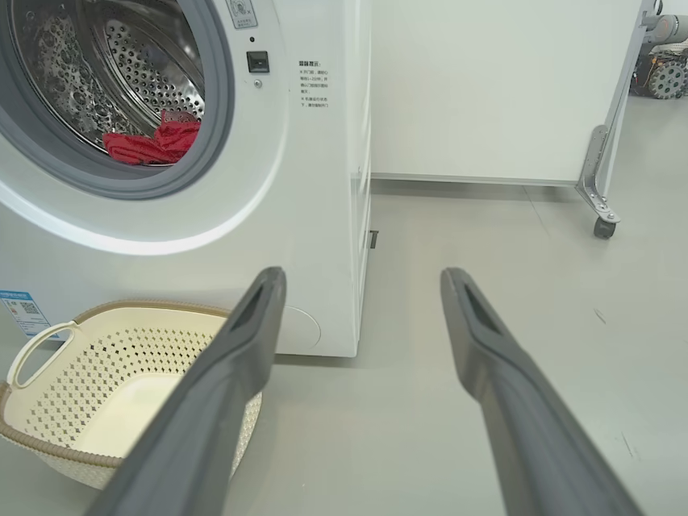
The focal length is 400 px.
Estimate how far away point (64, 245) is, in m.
0.523
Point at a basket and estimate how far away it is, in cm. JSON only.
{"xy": [77, 414], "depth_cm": 51.9}
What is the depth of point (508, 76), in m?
0.896
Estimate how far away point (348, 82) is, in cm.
38.9
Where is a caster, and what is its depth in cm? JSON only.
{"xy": [603, 228], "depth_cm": 90.7}
